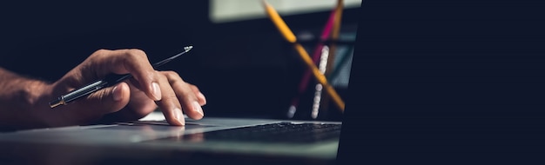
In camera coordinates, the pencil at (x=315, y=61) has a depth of 1.04 m.
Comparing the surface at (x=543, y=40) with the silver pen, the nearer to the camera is the surface at (x=543, y=40).
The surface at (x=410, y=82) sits 0.50 m from the camera.
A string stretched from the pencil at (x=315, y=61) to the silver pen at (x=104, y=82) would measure 0.37 m.
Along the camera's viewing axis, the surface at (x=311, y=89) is 1.06 m out.
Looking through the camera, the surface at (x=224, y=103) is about 1.16 m away.
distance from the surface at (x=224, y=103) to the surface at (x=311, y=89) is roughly 0.16 m
